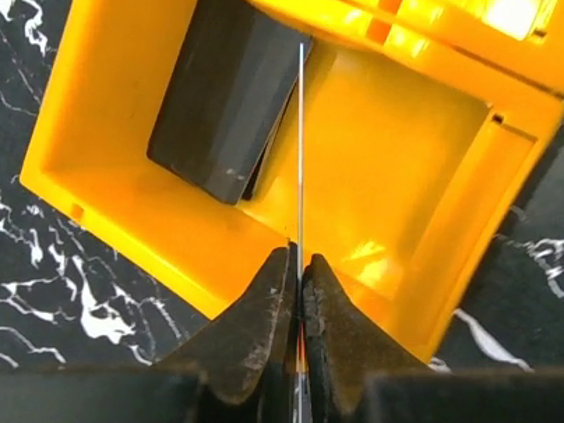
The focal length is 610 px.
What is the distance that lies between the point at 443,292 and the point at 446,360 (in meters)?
0.055

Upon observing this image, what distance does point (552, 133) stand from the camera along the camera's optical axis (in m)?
0.203

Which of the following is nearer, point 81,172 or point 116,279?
point 81,172

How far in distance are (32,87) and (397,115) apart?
0.738 feet

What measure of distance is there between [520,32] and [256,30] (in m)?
0.112

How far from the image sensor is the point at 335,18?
0.606ft

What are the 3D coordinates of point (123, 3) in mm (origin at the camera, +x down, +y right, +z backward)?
(-84, -63, -242)

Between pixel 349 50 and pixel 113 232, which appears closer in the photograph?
pixel 113 232

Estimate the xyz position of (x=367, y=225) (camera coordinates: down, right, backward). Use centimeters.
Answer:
(0.6, 3.9, -26.8)

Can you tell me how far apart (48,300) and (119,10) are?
0.206 m

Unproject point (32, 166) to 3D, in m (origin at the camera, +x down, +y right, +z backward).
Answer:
(-0.019, -0.102, -0.253)

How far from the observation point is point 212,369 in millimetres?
80

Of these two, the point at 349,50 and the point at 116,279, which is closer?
the point at 349,50

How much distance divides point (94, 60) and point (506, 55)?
159mm

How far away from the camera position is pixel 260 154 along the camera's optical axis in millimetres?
279

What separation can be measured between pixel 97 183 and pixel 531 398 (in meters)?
0.248

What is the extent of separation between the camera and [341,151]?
269 mm

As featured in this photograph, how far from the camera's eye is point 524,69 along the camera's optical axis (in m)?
0.186

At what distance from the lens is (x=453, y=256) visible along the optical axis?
0.715ft

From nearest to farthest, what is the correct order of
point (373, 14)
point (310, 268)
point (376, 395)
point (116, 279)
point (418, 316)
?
1. point (376, 395)
2. point (310, 268)
3. point (373, 14)
4. point (418, 316)
5. point (116, 279)

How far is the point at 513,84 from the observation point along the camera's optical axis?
18.8cm

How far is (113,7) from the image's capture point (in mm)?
240

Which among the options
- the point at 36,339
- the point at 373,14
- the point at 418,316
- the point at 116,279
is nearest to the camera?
the point at 373,14
